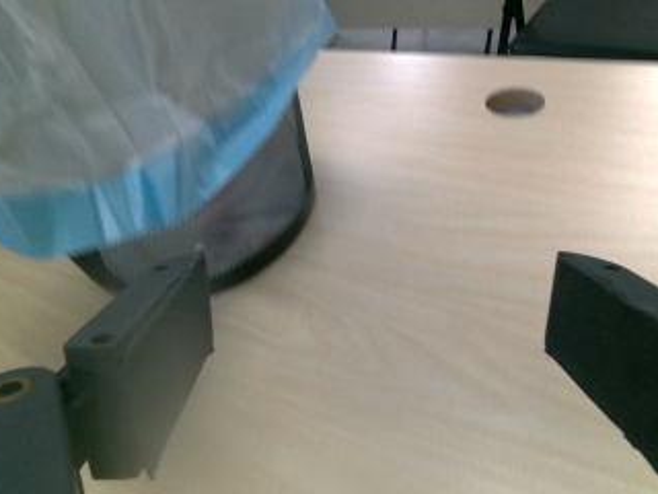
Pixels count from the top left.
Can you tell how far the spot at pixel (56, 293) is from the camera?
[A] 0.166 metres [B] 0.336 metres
[B] 0.336 metres
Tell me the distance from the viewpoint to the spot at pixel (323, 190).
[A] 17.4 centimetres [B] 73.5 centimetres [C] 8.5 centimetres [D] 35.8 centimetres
[D] 35.8 centimetres
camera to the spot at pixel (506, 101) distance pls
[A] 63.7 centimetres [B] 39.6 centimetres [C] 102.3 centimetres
[B] 39.6 centimetres
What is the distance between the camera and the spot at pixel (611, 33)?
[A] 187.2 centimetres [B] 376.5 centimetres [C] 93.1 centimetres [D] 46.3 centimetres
[C] 93.1 centimetres
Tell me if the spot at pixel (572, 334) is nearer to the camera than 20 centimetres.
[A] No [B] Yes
[B] Yes
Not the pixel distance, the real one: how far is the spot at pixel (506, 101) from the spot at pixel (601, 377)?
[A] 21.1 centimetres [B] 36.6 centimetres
[B] 36.6 centimetres
